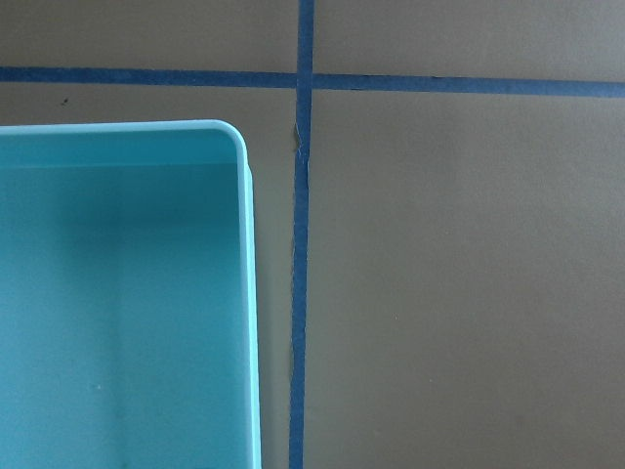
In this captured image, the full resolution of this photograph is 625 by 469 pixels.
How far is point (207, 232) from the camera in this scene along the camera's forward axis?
0.310 m

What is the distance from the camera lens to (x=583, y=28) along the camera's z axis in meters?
0.308

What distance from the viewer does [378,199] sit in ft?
1.027

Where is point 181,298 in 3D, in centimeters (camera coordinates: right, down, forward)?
(-9.2, 4.5, 31.2)

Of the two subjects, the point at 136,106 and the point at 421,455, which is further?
the point at 421,455

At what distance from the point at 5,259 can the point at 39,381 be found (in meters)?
0.088

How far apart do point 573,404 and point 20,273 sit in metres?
0.403

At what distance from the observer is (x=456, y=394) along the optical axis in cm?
32.4

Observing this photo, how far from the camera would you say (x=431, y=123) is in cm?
31.0

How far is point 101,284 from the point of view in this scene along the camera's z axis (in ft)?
1.019

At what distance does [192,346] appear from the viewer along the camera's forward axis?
315 millimetres

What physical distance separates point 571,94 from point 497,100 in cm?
5.2

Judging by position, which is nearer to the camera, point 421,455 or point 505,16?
point 505,16

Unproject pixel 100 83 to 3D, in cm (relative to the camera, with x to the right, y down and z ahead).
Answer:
(-14.4, -10.1, 30.3)

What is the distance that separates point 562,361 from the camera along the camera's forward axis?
1.065ft

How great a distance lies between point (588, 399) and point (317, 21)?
0.330 meters

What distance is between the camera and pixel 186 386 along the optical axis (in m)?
0.317

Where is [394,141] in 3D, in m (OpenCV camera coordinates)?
(0.055, -0.063, 0.310)

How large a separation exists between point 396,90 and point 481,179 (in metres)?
0.085
